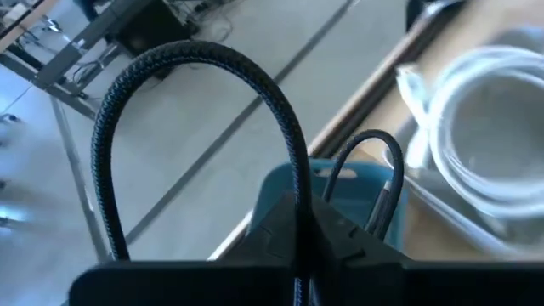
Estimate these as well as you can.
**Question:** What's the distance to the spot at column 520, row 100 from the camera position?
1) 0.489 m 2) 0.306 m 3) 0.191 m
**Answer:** 2) 0.306 m

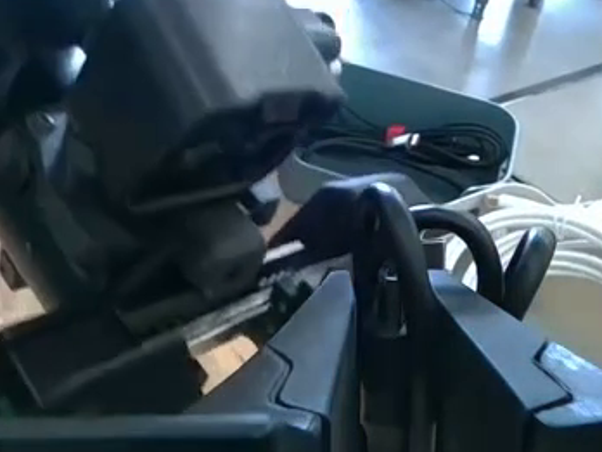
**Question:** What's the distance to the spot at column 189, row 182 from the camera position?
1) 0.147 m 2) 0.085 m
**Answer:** 1) 0.147 m

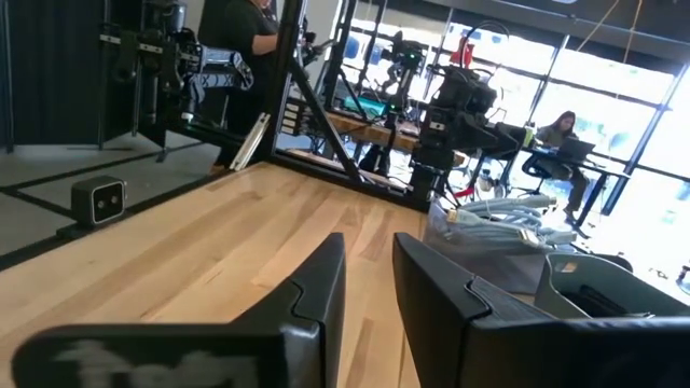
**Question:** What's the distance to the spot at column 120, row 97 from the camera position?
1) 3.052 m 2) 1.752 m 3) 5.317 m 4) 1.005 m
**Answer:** 1) 3.052 m

